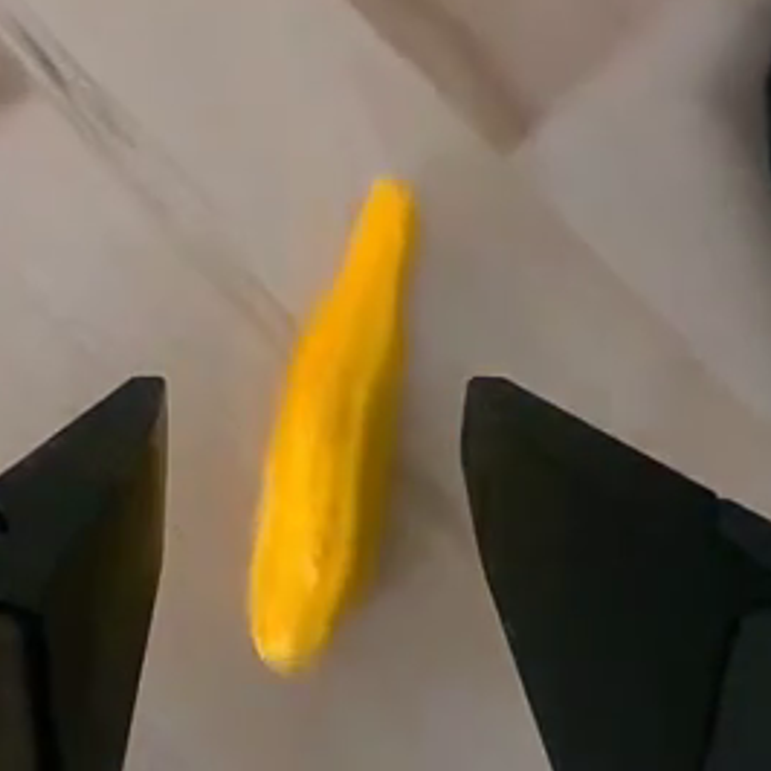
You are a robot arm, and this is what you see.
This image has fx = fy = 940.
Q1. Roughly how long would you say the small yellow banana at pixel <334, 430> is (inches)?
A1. around 2.6 in

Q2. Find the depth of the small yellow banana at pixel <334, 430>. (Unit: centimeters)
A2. around 12.3 cm

